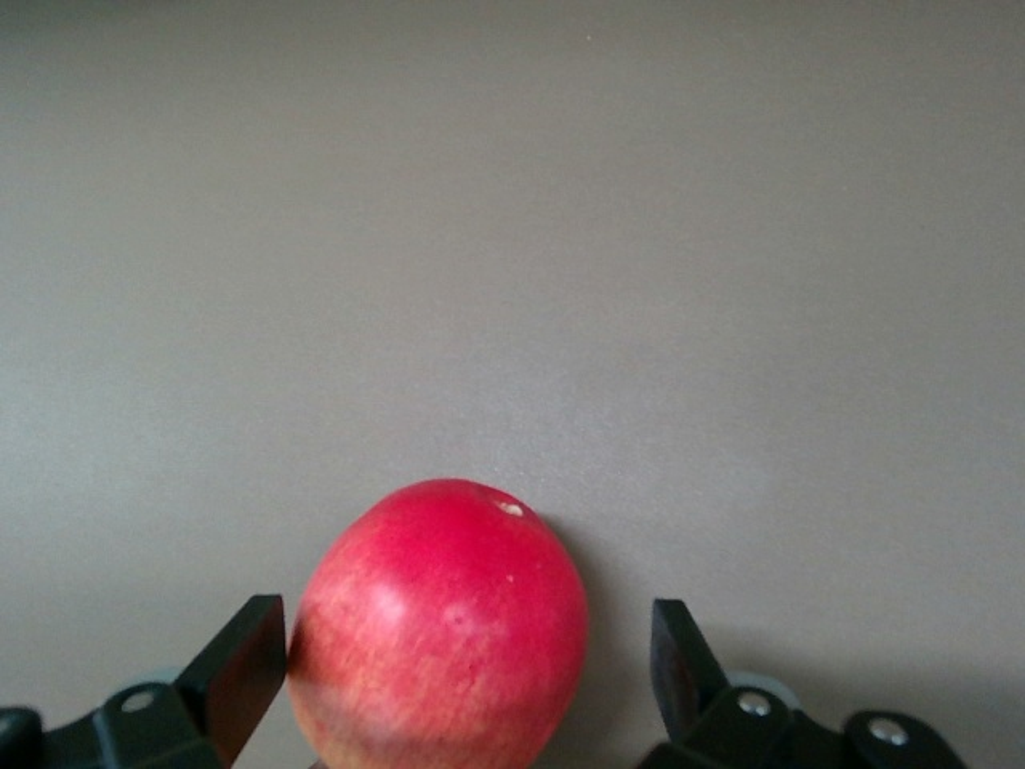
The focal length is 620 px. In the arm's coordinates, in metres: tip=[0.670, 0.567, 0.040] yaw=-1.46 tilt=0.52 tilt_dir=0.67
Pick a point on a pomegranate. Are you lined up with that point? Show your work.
Pomegranate: at (441, 627)
Spot straight below the gripper: (475, 612)
Offset right in the picture ~ 0.003 m
Offset up in the picture ~ -0.002 m
Picture right, in the arm's axes = (cos(yaw), sin(yaw)) = (cos(-1.46), sin(-1.46)) = (0.111, -0.994)
Picture up, in the arm's axes = (-sin(yaw), cos(yaw)) = (0.994, 0.111)
Move = offset right * picture right + offset up * picture up = 0.003 * (0.111, -0.994) + (-0.002) * (0.994, 0.111) = (-0.002, -0.003) m
Target = tip + move = (0.670, 0.567) + (-0.002, -0.003) = (0.668, 0.564) m
Distance to move = sqrt((-0.002)**2 + (-0.003)**2) = 0.004 m
Lined up (within 0.02 m)? 0.004 < 0.02, so yes
